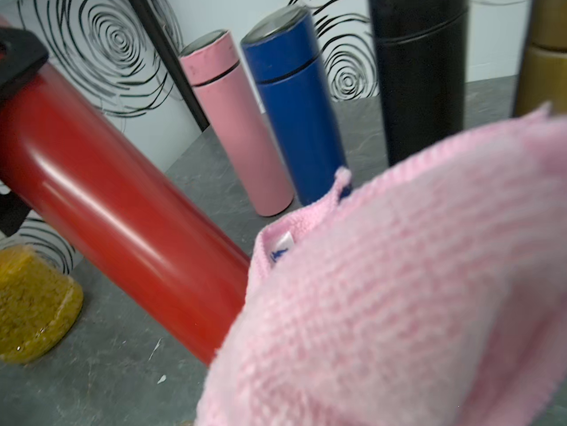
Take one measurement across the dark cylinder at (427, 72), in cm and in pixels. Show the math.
Actual span ≈ 6.0 cm
Edges: (378, 72), (464, 72)
Apparent span = 464 - 378 = 86 px
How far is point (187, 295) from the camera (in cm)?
15.8
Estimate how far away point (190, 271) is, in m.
0.159
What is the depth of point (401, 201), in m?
0.048
